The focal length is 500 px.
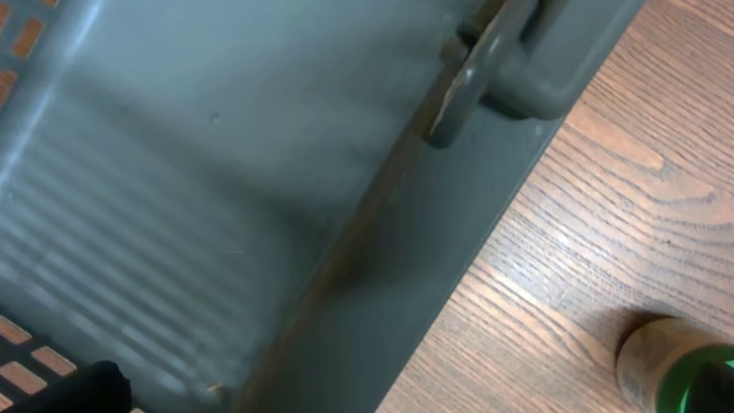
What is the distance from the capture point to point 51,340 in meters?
0.340

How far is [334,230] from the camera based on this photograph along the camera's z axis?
321mm

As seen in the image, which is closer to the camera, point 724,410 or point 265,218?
point 724,410

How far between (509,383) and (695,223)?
161 mm

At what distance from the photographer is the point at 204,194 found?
1.081 feet

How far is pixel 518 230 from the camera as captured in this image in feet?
1.069

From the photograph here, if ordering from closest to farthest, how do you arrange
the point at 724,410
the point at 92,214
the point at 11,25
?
the point at 724,410 → the point at 11,25 → the point at 92,214

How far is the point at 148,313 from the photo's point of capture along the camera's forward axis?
33.9 centimetres

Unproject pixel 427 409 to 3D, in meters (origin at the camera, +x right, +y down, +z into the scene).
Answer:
(0.042, 0.140, 0.336)

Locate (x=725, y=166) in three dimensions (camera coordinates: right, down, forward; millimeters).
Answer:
(233, -26, 308)

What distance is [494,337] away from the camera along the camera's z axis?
1.080 ft

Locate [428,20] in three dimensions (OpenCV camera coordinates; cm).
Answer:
(3.9, -11.6, 31.0)

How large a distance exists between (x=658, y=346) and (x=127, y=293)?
1.102 feet

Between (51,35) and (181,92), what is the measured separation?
0.286ft

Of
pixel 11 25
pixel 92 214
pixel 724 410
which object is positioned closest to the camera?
pixel 724 410

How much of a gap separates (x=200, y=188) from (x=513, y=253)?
0.212m

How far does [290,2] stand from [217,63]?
6.1 centimetres

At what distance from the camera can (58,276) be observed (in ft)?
1.128

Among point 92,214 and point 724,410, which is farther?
point 92,214

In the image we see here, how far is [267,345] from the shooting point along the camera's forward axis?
0.329 meters

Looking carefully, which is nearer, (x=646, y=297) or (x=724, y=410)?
(x=724, y=410)

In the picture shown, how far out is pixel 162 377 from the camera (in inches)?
13.41

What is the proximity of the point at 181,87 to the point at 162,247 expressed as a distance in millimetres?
106
